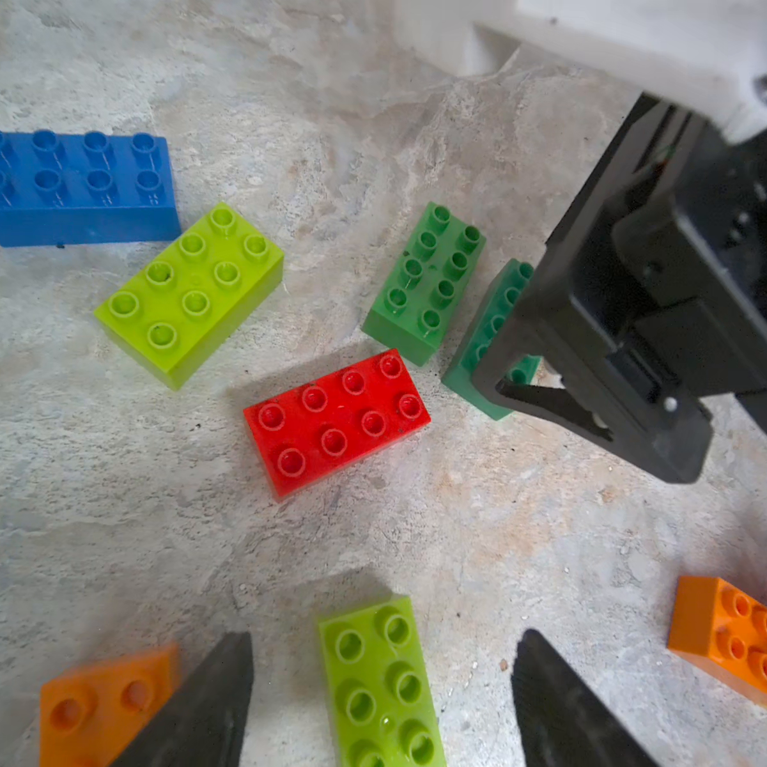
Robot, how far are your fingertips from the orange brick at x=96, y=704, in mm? Close to 81 millimeters.
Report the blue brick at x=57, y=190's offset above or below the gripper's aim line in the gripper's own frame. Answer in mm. You'd move 82 millimeters up.
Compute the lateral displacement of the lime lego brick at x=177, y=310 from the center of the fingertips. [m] Looks like 0.072 meters left.
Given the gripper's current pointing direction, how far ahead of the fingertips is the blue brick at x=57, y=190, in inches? 3.9 inches in the pointing direction.
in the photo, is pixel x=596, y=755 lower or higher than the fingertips In the photo, pixel x=596, y=755 appears lower than the fingertips.
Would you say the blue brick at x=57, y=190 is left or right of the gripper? Going by the photo, left.
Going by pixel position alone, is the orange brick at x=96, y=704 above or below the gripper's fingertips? In the picture, the orange brick at x=96, y=704 is below the gripper's fingertips.
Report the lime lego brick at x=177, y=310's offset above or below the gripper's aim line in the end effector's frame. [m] Go 0.047 meters up.
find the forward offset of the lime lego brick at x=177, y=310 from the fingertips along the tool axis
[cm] Roughly 8.4 centimeters ahead of the tips.
